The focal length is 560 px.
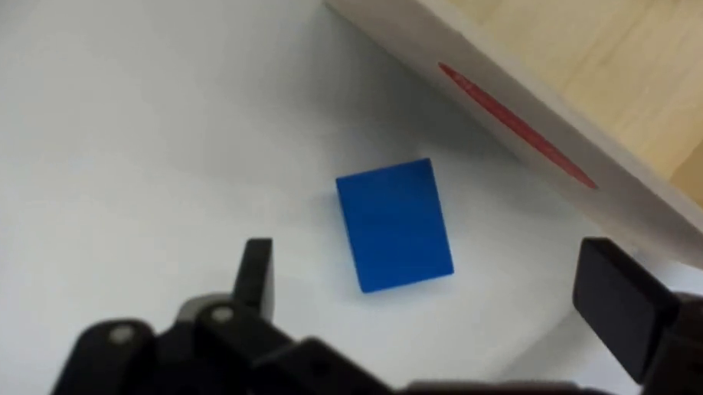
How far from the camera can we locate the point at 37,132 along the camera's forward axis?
0.18 meters

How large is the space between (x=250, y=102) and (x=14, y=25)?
0.256 ft

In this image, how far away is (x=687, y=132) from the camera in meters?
0.19

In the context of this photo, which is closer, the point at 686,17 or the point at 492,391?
the point at 492,391

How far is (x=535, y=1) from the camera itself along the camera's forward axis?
18.3 cm

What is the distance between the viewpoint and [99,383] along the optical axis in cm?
9.2

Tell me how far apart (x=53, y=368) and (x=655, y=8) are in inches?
9.09

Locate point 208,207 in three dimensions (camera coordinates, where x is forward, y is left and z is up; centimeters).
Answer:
(18.4, 4.7, -0.3)

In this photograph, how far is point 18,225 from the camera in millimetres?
179

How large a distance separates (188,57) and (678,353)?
0.498 feet

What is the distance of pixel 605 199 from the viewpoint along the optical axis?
6.44 inches

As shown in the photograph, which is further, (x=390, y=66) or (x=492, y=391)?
(x=390, y=66)

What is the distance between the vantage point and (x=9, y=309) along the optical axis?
0.596ft

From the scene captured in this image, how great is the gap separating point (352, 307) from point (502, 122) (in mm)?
78

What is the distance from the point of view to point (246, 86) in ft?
0.59

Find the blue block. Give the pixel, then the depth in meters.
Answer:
[395,224], 0.173 meters

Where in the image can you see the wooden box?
(604,18)

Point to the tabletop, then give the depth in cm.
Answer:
(91, 149), 17.8 cm

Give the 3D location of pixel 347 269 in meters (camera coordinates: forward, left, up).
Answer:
(0.190, 0.002, -0.024)
